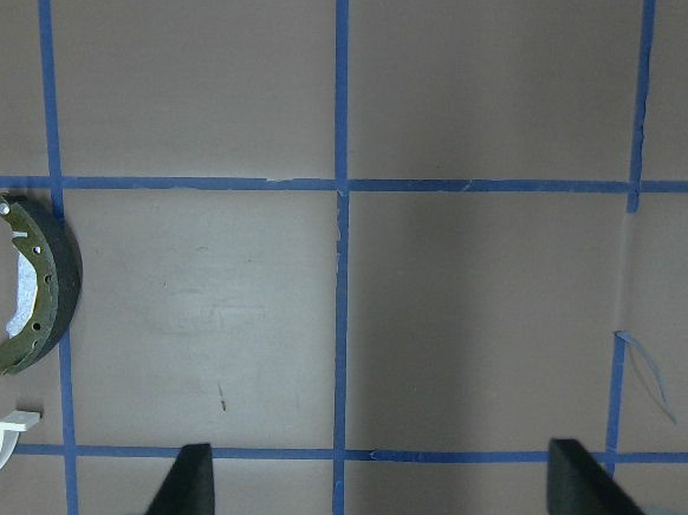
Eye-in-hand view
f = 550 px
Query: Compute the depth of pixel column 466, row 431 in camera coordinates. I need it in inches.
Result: 19.1in
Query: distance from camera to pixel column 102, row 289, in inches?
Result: 18.3in
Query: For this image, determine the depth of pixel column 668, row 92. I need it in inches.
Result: 17.5in
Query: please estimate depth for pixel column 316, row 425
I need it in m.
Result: 0.483m
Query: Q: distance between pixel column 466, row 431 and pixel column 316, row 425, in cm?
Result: 13.2cm
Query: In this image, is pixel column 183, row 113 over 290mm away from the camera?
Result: yes
